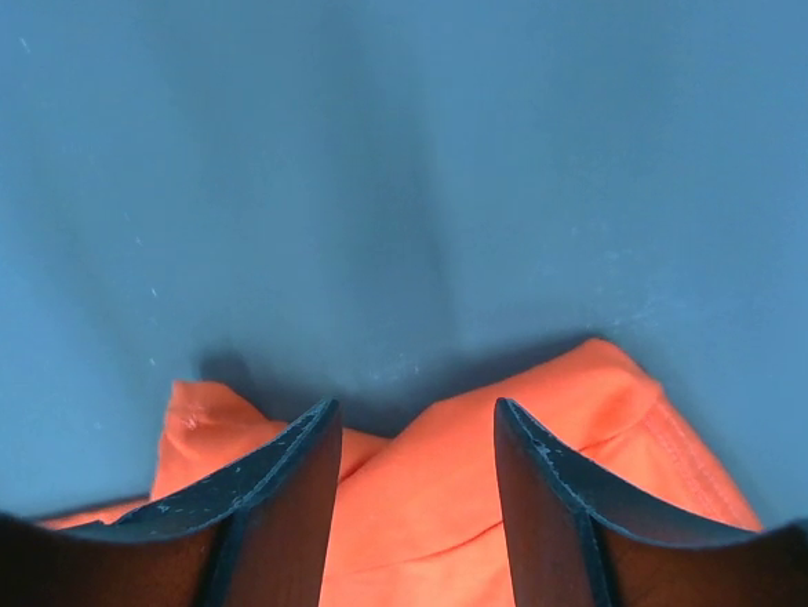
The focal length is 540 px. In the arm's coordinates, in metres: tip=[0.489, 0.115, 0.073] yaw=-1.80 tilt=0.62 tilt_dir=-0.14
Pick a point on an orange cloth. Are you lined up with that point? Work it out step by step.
Orange cloth: pixel (417, 578)
Spot straight below the gripper: (426, 358)
Error right in the image ≈ -0.003 m
Error up in the image ≈ -0.090 m
Image right, in the arm's axes = (cos(yaw), sin(yaw)) = (cos(-1.80), sin(-1.80)) = (-0.227, -0.974)
Image up, in the arm's axes = (-sin(yaw), cos(yaw)) = (0.974, -0.227)
Move = error right · image right + error up · image up = -0.003 · (-0.227, -0.974) + (-0.090) · (0.974, -0.227) = (-0.087, 0.023) m
Target = tip + move = (0.489, 0.115) + (-0.087, 0.023) = (0.402, 0.138) m
Distance to move = √((-0.087)² + 0.023²) = 0.090 m
Lined up (within 0.02 m)? 0.090 ≥ 0.02, so no
